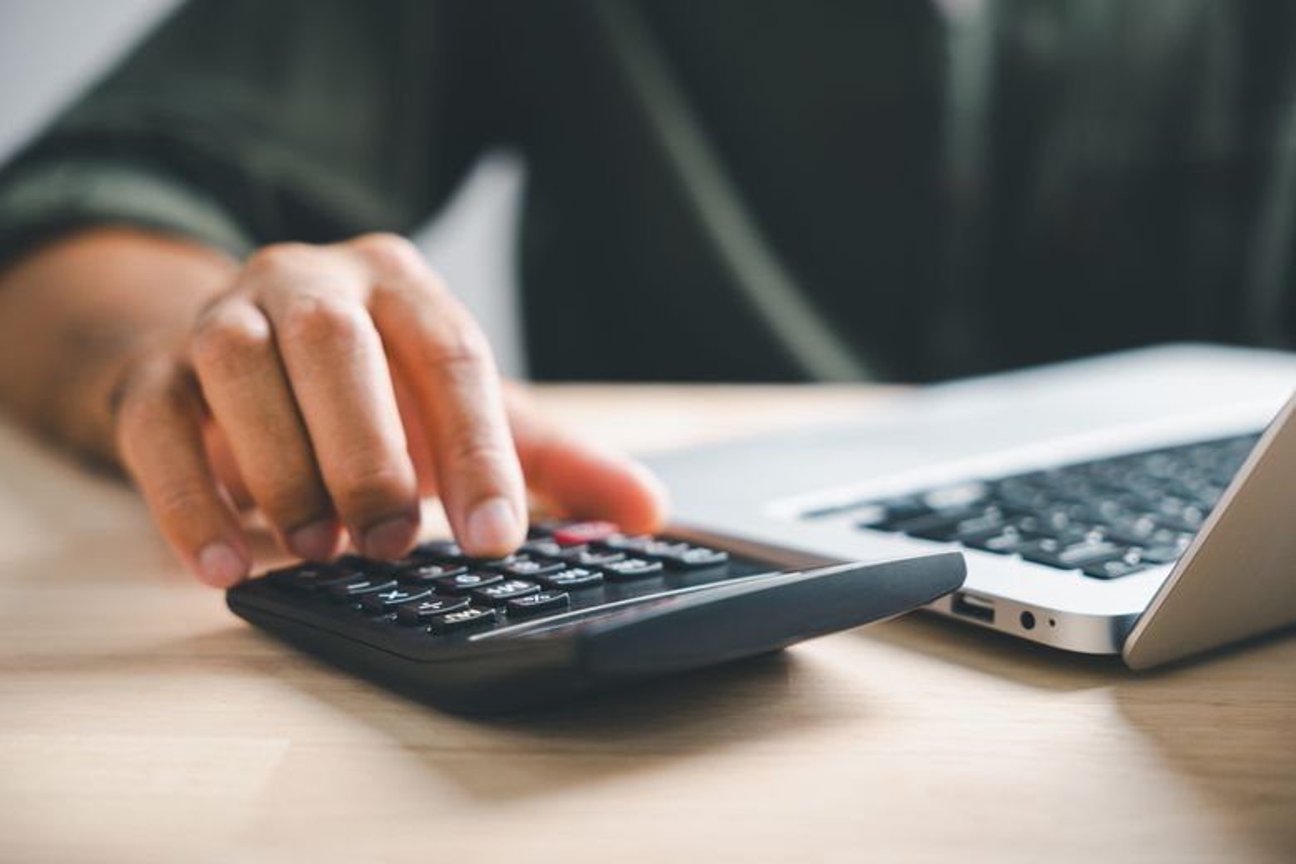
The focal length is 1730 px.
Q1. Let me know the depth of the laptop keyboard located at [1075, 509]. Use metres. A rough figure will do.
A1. approximately 0.49 metres

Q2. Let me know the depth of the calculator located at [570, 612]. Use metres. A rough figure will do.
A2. approximately 0.41 metres

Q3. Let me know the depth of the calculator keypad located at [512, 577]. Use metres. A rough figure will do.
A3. approximately 0.44 metres

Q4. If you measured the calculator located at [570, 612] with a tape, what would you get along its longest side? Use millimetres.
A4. approximately 169 millimetres

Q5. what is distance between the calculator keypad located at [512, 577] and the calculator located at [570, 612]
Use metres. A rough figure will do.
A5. approximately 0.03 metres

